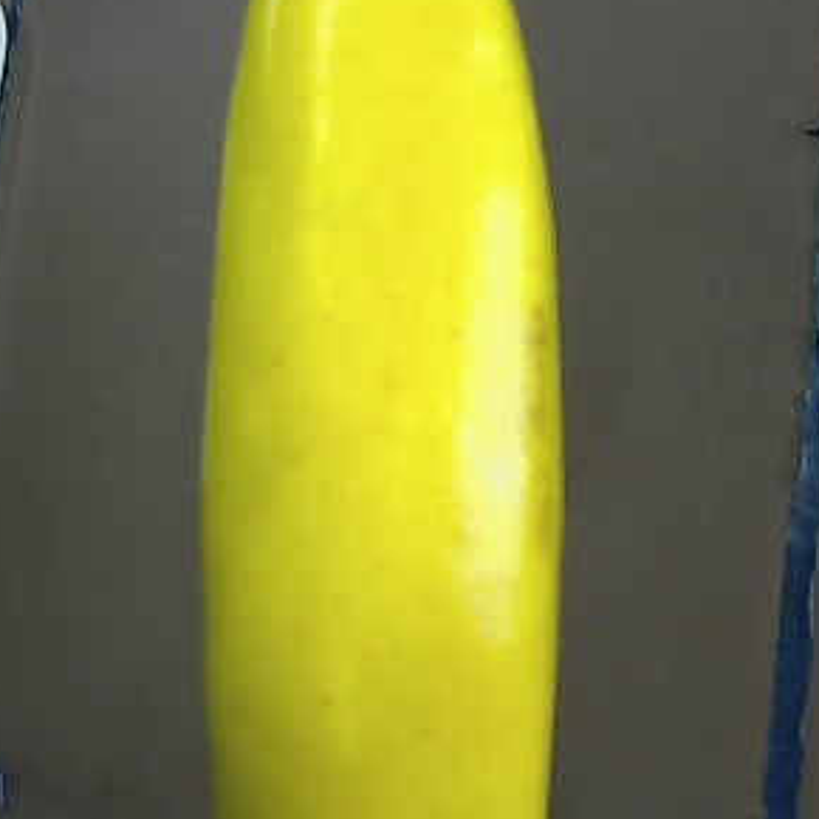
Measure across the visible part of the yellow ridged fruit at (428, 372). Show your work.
Real size ~ 3.4 cm
Endpoints: (210, 372), (557, 372)
Size in pixels = 557 - 210 = 347 px
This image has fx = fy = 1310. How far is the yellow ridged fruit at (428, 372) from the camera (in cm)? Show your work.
Distance = focal length * real size / size in pixels = 1310 * 3.4 / 347 = 12.8 cm
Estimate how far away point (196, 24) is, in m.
0.571
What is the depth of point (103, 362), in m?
0.575
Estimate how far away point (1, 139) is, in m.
0.648
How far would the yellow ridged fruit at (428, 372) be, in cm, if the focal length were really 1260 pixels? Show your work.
Distance = focal length * real size / size in pixels = 1260 * 3.4 / 347 = 12.3 cm
